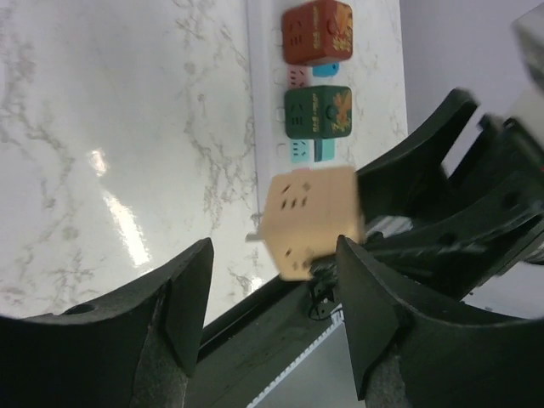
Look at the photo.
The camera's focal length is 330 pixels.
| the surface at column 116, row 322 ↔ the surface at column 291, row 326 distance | 466 mm. |
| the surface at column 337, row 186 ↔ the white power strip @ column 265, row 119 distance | 203 mm. |
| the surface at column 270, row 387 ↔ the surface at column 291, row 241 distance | 380 mm. |
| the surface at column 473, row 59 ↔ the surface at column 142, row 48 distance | 570 mm. |
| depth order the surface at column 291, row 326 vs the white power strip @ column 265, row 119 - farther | The surface at column 291, row 326. |
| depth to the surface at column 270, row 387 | 487 mm. |
